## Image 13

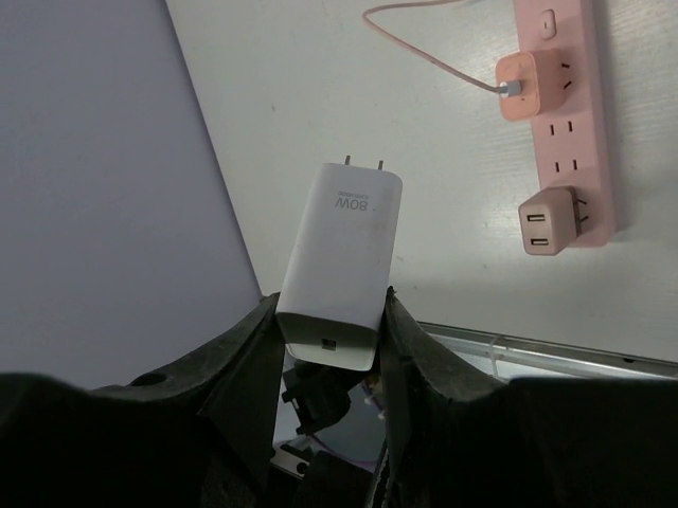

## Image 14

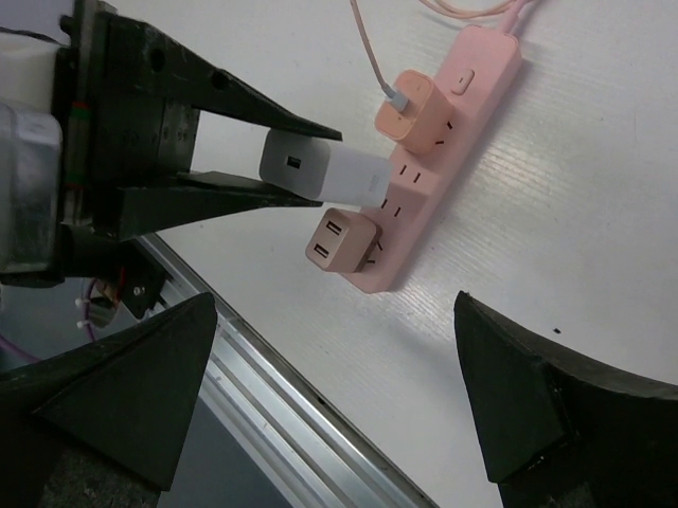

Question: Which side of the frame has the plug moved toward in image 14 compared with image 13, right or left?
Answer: Left

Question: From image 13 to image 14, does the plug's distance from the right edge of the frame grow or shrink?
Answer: Grow

